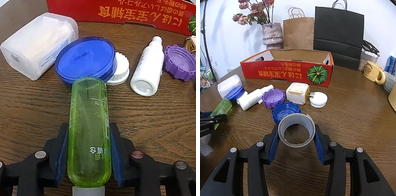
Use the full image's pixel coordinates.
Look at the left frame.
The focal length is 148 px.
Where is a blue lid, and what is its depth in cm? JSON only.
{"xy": [85, 59], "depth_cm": 14.7}
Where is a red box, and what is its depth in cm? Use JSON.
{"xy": [127, 8], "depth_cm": 20.7}
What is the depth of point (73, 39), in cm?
17.3
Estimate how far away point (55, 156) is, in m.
0.073
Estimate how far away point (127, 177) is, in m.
0.060
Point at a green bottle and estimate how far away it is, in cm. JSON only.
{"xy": [89, 128], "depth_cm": 9.6}
